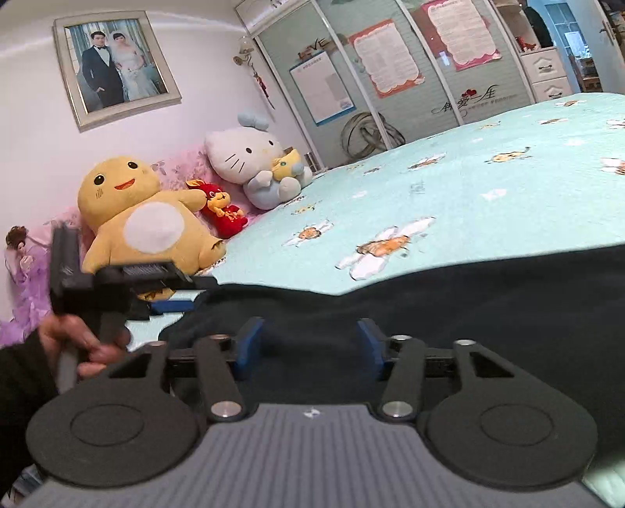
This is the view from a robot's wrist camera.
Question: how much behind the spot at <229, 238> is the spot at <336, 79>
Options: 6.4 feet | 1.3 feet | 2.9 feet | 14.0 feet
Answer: 2.9 feet

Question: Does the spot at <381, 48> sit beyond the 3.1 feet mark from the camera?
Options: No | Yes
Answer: Yes

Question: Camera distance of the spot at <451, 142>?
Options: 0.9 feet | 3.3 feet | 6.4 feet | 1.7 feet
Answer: 3.3 feet

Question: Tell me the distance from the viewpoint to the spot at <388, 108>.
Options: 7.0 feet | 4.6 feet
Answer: 7.0 feet

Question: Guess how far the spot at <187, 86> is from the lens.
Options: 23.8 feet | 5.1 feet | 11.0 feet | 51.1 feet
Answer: 5.1 feet

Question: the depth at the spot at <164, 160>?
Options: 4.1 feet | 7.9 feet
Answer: 4.1 feet

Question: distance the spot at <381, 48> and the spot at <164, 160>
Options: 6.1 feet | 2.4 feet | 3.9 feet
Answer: 6.1 feet

